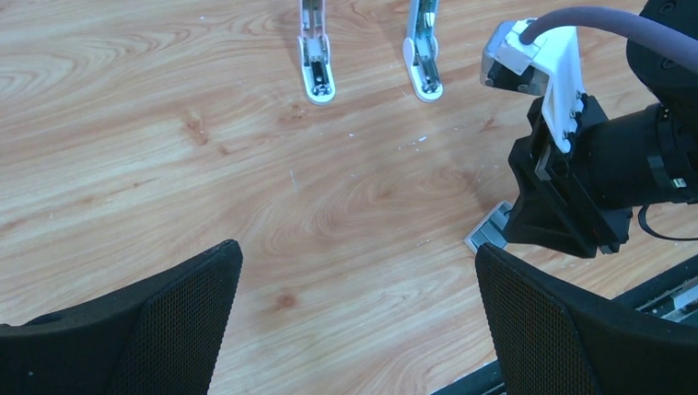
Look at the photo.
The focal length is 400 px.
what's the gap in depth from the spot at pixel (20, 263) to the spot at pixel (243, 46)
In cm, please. 7.8cm
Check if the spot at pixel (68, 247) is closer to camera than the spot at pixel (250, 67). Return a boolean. true
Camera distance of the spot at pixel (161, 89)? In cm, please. 35.9cm
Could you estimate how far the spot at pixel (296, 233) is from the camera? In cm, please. 34.4cm
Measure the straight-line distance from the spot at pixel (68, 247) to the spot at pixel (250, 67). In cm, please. 21.5cm
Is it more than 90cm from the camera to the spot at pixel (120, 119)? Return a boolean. false
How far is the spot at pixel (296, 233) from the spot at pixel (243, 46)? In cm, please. 18.9cm
